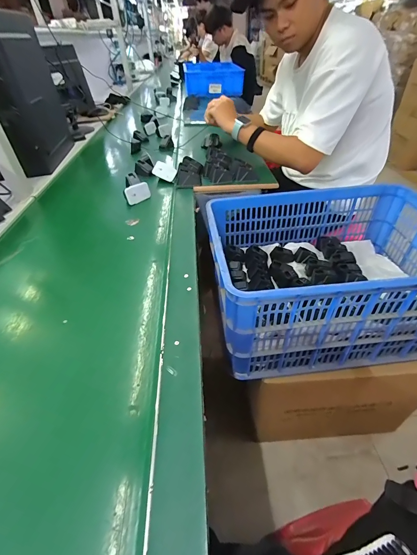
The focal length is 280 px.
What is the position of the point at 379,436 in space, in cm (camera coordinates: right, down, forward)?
(55.6, 52.0, 90.7)

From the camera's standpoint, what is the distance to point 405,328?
0.655 metres

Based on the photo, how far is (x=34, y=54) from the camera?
0.941m

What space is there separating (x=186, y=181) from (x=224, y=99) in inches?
12.39

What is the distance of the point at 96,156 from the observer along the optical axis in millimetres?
1388

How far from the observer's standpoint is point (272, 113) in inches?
43.95

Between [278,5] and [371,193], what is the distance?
0.559m

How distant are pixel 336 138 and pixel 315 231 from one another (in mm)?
262

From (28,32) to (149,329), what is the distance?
1146 mm

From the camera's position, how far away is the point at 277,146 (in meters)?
0.826

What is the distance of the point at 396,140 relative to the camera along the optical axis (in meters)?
2.248

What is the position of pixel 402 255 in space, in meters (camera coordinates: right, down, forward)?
(0.569, -0.066, 0.818)

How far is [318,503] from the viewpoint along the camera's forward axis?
0.761 meters

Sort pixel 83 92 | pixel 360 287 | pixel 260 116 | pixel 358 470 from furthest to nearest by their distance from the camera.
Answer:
pixel 83 92
pixel 260 116
pixel 358 470
pixel 360 287

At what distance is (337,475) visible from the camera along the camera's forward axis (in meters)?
0.826

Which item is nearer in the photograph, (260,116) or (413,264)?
(413,264)

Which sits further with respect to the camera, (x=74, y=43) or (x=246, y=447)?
(x=74, y=43)

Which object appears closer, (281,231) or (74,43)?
(281,231)

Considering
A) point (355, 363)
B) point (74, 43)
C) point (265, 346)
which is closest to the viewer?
point (265, 346)

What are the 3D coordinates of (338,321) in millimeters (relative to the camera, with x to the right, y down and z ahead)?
(277, 94, 591)

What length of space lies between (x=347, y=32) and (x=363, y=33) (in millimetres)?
38

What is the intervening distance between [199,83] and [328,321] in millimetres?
1831

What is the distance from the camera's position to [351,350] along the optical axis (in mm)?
680
